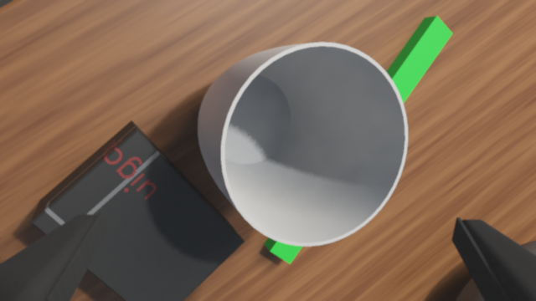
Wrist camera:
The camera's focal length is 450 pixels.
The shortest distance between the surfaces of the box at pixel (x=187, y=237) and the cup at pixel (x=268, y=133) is 12mm.
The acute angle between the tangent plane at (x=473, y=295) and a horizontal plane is 75 degrees.
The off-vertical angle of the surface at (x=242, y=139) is 90 degrees.
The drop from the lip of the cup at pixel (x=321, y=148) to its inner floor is 85mm.
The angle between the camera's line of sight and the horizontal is 67 degrees.
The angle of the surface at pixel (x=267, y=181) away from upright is 14 degrees.
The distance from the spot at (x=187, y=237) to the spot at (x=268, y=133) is 71mm.
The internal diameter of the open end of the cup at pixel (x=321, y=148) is 72mm.
